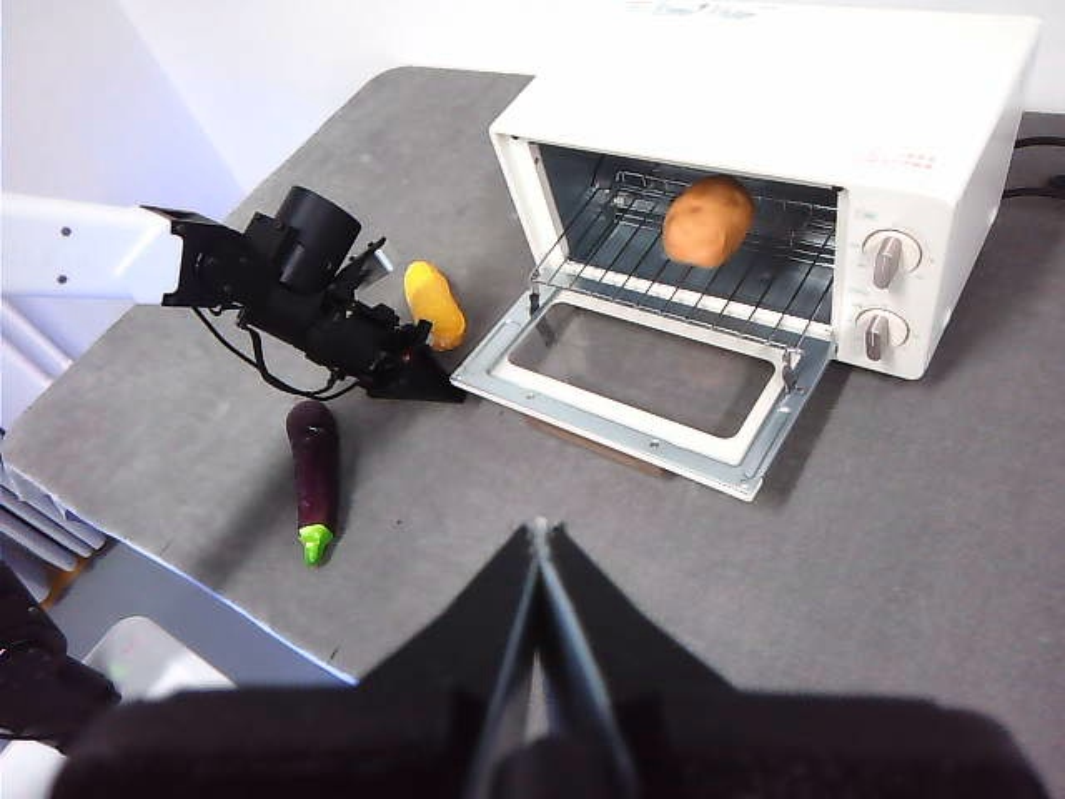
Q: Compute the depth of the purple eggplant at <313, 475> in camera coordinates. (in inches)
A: Approximately 26.2 inches
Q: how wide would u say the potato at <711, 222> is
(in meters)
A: Approximately 0.081 meters
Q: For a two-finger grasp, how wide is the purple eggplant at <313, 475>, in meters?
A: Approximately 0.038 meters
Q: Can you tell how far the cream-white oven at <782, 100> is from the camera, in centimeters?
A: Approximately 54.4 centimeters
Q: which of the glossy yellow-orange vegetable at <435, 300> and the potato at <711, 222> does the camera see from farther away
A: The glossy yellow-orange vegetable
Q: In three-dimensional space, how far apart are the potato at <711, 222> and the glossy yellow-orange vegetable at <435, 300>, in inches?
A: Approximately 11.8 inches
